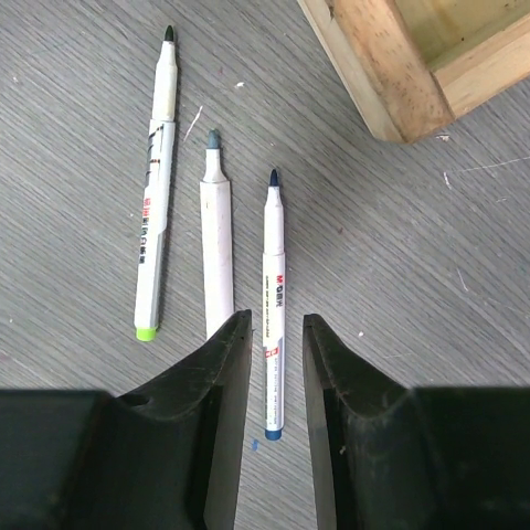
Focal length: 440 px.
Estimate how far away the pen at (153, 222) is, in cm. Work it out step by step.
Physical span: about 13.3 cm
Endpoints: (143, 340), (171, 27)
Span in pixels = sqrt((171 - 143)^2 + (340 - 27)^2) = 314 px
Distance from the camera = focal length * physical span / span in pixels = 440 * 13.3 / 314 = 18.6 cm
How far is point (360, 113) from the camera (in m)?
0.17
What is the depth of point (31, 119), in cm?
18.0
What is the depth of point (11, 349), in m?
0.22
